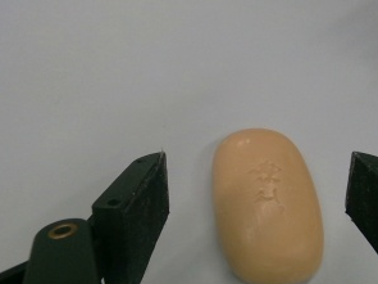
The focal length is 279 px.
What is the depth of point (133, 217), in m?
0.072
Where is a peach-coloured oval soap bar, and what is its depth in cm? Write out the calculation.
Position in the image: (268, 207)
Edges: (214, 214), (318, 200)
Size in the image = √((318 - 214)² + (214 - 200)²) = 105 px
True size ≈ 5.8 cm
Distance = focal length × true size / size in the image = 279 × 5.8 / 105 = 15.4 cm
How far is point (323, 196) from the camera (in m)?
0.173
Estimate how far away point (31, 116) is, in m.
0.191
